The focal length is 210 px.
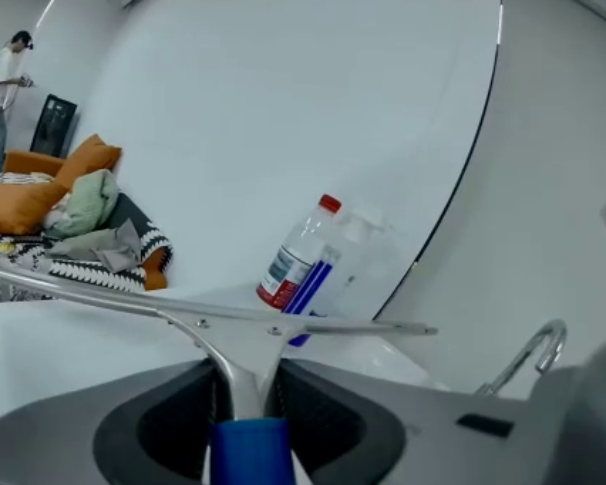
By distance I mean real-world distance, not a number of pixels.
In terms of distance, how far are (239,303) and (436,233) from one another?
542mm

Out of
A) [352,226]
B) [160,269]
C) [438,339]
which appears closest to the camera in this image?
[352,226]

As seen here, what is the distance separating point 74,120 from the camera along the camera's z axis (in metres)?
1.548

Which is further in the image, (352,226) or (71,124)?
(71,124)

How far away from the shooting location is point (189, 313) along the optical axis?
0.106m

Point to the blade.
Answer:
(191, 307)

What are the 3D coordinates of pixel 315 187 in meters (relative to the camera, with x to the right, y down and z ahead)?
(0.031, -0.132, 0.515)

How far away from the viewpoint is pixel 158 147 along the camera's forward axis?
771 millimetres

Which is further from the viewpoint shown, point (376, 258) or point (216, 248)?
point (216, 248)

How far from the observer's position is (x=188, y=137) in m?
0.700

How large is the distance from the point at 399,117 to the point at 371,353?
50.4 cm

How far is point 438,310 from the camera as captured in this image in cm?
55.5

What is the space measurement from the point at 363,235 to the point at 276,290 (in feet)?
0.500

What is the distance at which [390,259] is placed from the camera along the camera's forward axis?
442 millimetres

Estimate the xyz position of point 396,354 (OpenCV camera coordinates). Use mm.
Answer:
(204, 228, 421)

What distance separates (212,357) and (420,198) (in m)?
0.468

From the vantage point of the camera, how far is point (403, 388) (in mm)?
73

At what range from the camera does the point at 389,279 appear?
1.439 ft
